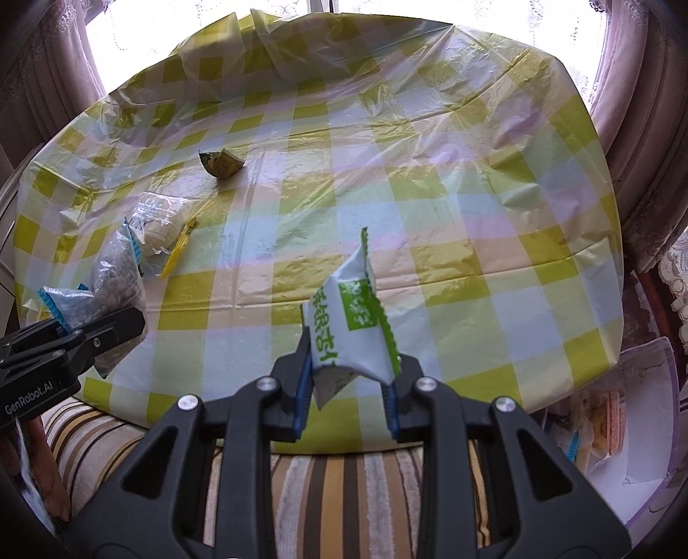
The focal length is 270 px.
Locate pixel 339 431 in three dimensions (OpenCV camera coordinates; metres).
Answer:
(-0.005, 0.101, 0.140)

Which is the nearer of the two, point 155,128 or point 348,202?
point 348,202

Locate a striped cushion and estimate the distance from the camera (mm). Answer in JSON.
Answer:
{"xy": [345, 494], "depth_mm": 99}

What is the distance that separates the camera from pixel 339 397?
153 millimetres

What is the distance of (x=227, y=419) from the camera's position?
0.061 metres

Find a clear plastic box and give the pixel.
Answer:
(636, 430)

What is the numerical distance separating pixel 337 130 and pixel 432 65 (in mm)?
215

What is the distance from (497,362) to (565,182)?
0.199 metres

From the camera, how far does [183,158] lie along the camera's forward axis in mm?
338

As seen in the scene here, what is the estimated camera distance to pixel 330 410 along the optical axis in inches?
5.85

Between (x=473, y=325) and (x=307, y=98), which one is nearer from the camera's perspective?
(x=473, y=325)

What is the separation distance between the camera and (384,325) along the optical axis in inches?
3.40

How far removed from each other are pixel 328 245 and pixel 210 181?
0.195 metres

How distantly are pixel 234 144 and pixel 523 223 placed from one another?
388 millimetres

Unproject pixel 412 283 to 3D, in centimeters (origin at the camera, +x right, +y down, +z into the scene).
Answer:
(4.8, 1.2, 19.5)

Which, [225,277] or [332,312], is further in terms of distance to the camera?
[225,277]

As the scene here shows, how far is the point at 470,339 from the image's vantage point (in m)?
0.168

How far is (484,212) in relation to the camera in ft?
0.754

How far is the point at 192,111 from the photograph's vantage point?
415 millimetres
